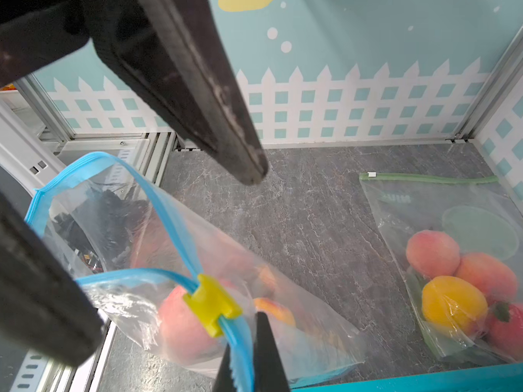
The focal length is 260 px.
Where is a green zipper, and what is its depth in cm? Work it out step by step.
Pixel: (400, 177)
Edge pixels: (359, 177), (498, 180)
Size in pixels = sqrt((498 - 359)^2 + (180 - 177)^2) = 139 px
Real size: about 26.7 cm
Depth = focal length * real size / size in pixels = 260 * 26.7 / 139 = 49.9 cm
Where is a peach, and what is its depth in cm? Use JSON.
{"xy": [434, 257], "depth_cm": 39.1}
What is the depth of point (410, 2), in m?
0.450
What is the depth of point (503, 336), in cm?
32.4
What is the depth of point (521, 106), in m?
0.511
